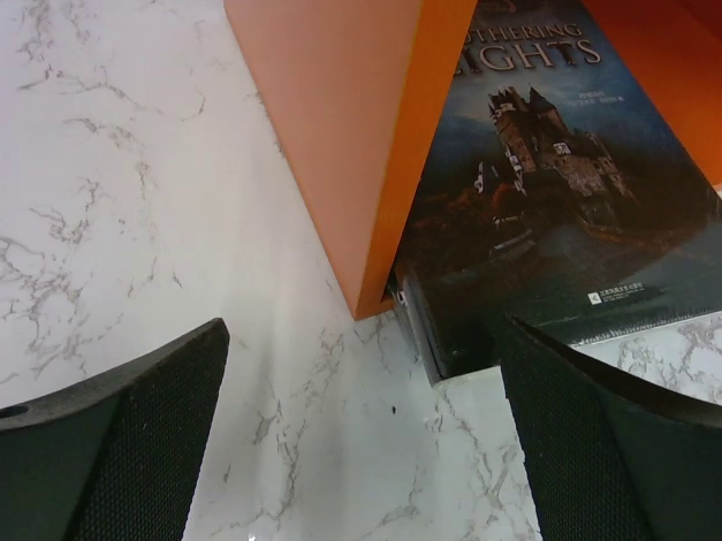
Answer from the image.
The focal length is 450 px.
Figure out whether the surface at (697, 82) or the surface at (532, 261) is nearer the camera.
the surface at (532, 261)

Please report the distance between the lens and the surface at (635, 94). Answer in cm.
roughly 22.0 cm

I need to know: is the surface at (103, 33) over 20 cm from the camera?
yes

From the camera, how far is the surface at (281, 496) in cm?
roughly 18.1 cm

